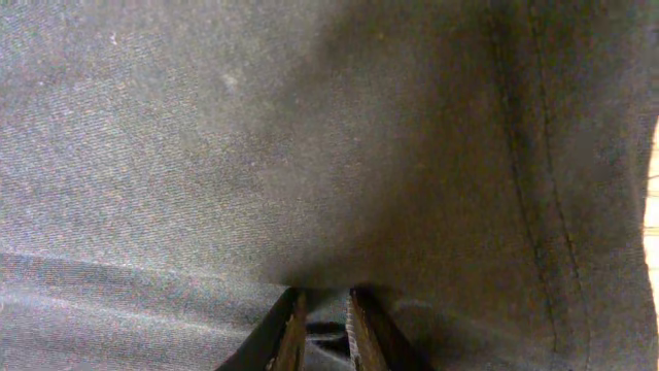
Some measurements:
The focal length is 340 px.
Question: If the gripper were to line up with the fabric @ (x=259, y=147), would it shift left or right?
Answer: left

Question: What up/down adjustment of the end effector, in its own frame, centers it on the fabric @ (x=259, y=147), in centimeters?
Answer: up by 4.5 centimeters

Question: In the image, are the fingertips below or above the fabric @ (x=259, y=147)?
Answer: below

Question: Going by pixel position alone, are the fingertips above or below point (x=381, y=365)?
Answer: above

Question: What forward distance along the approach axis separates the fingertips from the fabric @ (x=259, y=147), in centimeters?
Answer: 0.7 centimeters

